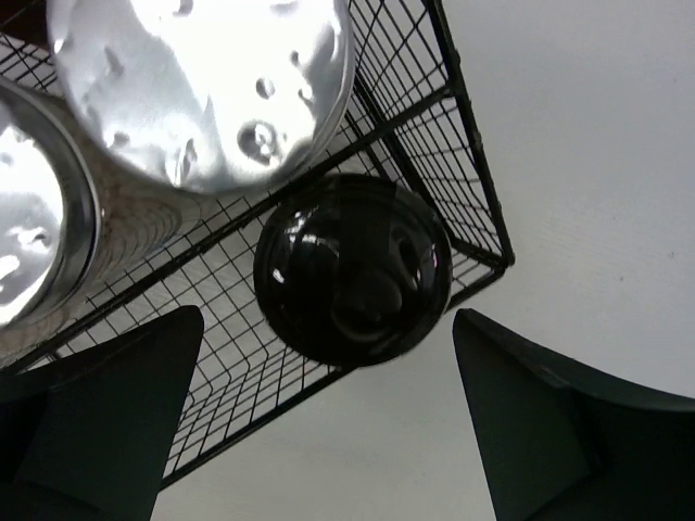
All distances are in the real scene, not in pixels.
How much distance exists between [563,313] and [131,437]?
0.920ft

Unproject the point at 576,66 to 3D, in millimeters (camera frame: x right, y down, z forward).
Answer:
(145, -125, 261)

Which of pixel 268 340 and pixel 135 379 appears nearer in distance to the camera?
pixel 135 379

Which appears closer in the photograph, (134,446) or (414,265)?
(134,446)

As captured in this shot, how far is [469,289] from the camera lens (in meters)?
0.184

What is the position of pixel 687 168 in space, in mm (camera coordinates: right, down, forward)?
(230, -66, 279)

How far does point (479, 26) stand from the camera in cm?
25.2

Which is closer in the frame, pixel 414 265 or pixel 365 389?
pixel 414 265

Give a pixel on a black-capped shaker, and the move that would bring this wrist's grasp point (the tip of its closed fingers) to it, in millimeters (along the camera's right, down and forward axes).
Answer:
(354, 268), offset (9, -17, -28)

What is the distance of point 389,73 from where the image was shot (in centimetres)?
25.4

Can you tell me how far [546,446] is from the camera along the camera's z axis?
82 mm

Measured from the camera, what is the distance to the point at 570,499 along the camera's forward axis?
75mm

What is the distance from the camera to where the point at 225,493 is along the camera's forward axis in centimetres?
30.2

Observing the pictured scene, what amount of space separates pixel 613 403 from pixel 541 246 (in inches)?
9.39

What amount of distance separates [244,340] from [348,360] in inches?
6.40

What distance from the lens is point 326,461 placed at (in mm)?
303

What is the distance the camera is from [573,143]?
270 millimetres

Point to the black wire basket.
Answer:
(470, 141)

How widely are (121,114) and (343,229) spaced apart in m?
0.064
